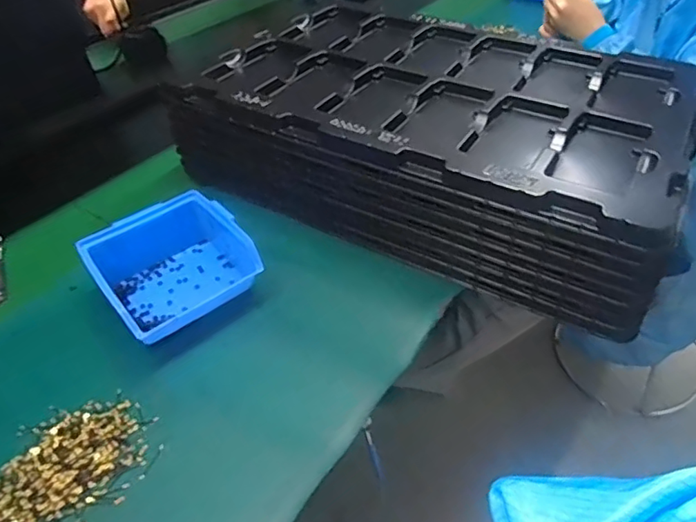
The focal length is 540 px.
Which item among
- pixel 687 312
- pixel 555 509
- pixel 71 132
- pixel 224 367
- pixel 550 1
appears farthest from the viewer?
pixel 71 132

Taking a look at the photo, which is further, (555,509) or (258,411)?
(258,411)

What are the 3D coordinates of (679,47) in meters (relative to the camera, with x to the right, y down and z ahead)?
(0.447, -0.286, 0.657)

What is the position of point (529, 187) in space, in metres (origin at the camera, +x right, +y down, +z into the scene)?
(0.155, -0.062, 0.440)

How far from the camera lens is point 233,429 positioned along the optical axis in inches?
18.17

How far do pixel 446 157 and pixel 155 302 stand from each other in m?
0.309

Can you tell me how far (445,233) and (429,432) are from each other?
0.815 meters

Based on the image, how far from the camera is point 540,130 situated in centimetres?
51.9

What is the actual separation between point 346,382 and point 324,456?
0.065 metres

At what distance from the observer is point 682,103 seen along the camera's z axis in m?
0.515

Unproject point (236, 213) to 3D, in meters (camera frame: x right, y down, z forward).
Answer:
(-0.129, -0.059, 0.659)

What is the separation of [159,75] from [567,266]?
0.935 meters

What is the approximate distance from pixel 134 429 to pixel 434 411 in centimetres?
87.9

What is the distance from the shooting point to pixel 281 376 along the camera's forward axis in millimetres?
494

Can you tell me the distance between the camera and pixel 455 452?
3.979 ft

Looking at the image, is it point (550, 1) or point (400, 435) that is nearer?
point (550, 1)

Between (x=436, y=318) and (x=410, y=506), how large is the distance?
79.3 cm

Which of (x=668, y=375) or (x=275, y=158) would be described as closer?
(x=275, y=158)

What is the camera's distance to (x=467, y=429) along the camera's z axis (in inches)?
48.24

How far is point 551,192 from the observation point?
0.432 meters

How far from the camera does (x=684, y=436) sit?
1.102 m

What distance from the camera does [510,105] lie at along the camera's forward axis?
55.4 cm

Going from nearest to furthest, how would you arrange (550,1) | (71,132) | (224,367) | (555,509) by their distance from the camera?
1. (555,509)
2. (224,367)
3. (550,1)
4. (71,132)
